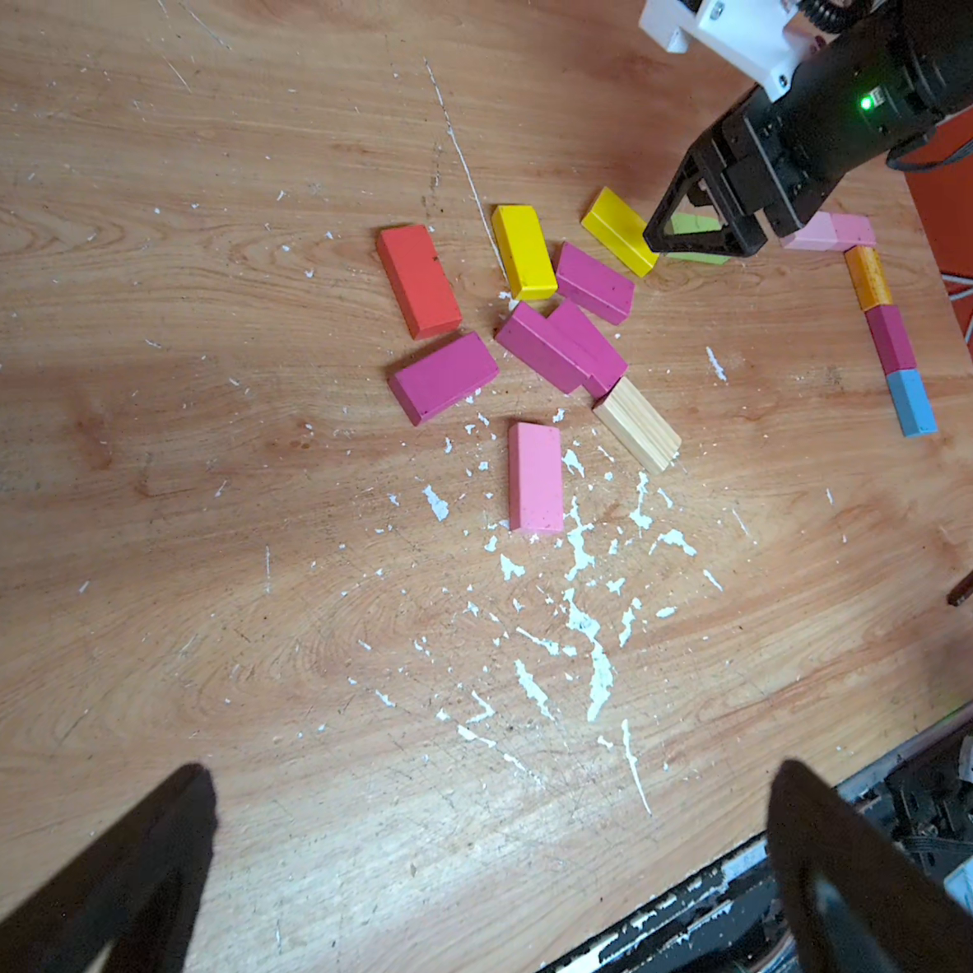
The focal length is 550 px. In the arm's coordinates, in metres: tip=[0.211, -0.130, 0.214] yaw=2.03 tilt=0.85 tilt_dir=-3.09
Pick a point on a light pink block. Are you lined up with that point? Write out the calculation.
Light pink block: pixel (534, 440)
Going straight down, the gripper lands at: (324, 706)
Offset right in the image ~ 0.107 m
Offset up in the image ~ 0.136 m
Image right, in the arm's axes = (cos(yaw), sin(yaw)) = (cos(2.03), sin(2.03)) = (-0.443, 0.896)
Image up, in the arm's axes = (-sin(yaw), cos(yaw)) = (-0.896, -0.443)
Move = offset right * image right + offset up * image up = 0.107 * (-0.443, 0.896) + 0.136 * (-0.896, -0.443) = (-0.169, 0.036) m
New position = tip + move = (0.211, -0.130) + (-0.169, 0.036) = (0.042, -0.094) m
Distance to move = sqrt((-0.169)**2 + 0.036**2) = 0.173 m
Lined up (within 0.02 m)? 0.173 >= 0.02, so no
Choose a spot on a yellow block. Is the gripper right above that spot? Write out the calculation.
Yellow block: pixel (611, 221)
Going straight down, the gripper lands at: (324, 706)
Offset right in the image ~ 0.171 m
Offset up in the image ~ 0.299 m
Image right, in the arm's axes = (cos(yaw), sin(yaw)) = (cos(2.03), sin(2.03)) = (-0.443, 0.896)
Image up, in the arm's axes = (-sin(yaw), cos(yaw)) = (-0.896, -0.443)
Move = offset right * image right + offset up * image up = 0.171 * (-0.443, 0.896) + 0.299 * (-0.896, -0.443) = (-0.344, 0.021) m
New position = tip + move = (0.211, -0.130) + (-0.344, 0.021) = (-0.133, -0.109) m
Distance to move = sqrt((-0.344)**2 + 0.021**2) = 0.345 m
Lined up (within 0.02 m)? 0.345 >= 0.02, so no
